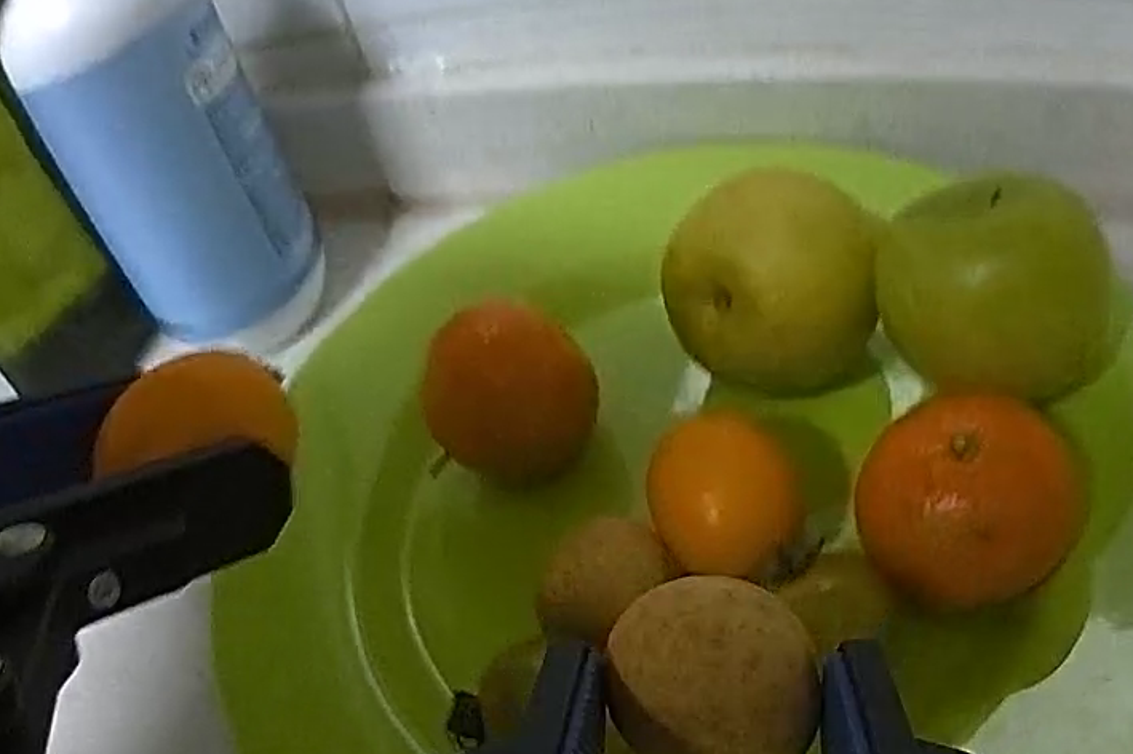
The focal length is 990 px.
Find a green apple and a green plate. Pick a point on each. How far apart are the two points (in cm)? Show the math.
Green apple: pixel (994, 275), depth ≈ 18.3 cm
Green plate: pixel (398, 577), depth ≈ 21.3 cm
Difference in the image plane ≈ 14.0 cm
Depth difference = 21.3 - 18.3 = 3.0 cm
Distance = √(difference in the image plane² + depth difference²) = √(14.0² + 3.0²) = 14.3 cm
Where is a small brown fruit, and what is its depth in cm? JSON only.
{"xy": [710, 663], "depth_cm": 11.4}
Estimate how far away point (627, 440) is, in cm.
23.2
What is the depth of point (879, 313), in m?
0.21
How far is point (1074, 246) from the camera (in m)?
0.18
